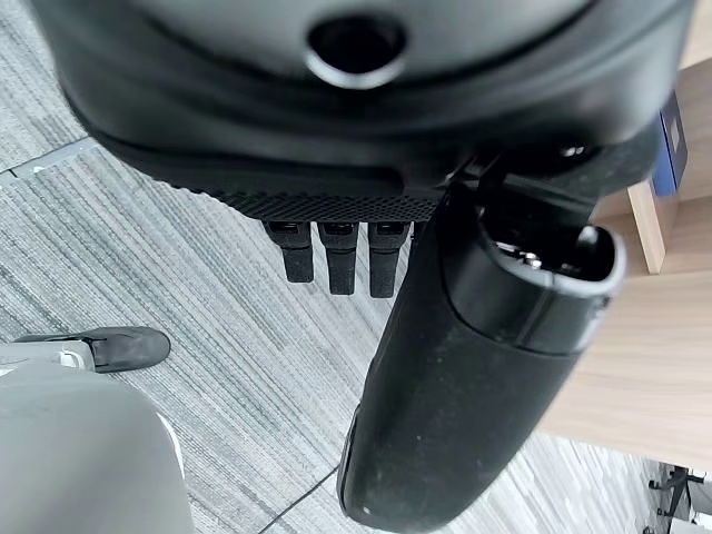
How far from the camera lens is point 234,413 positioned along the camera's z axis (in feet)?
1.93

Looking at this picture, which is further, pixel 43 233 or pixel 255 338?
pixel 255 338

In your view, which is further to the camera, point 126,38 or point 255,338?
point 255,338

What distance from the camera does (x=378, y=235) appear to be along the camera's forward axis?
13.5cm

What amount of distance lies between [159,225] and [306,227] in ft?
1.69

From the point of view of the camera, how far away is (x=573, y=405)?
650 millimetres

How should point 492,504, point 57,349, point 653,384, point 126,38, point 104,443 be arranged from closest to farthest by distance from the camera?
point 126,38 < point 104,443 < point 57,349 < point 653,384 < point 492,504

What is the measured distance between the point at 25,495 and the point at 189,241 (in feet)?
1.63

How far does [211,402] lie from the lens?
1.860ft

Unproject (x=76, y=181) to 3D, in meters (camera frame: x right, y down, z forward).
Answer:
(-0.414, -0.137, 0.472)

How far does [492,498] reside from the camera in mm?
1075

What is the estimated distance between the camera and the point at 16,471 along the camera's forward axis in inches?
4.88

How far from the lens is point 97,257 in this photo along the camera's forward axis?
0.48m

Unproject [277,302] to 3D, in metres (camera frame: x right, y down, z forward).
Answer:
(-0.185, 0.042, 0.654)

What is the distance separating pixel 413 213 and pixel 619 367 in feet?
2.45

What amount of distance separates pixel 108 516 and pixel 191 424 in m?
0.48

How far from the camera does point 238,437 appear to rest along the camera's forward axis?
58.9 centimetres

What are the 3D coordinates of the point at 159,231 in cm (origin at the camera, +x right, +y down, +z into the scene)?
(-33.6, -7.6, 53.4)

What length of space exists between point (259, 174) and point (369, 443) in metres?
0.06

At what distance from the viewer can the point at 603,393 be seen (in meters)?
0.63

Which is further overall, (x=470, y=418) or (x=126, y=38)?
(x=470, y=418)

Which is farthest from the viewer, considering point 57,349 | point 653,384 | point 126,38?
point 653,384

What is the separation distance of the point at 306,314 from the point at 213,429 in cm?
25.5
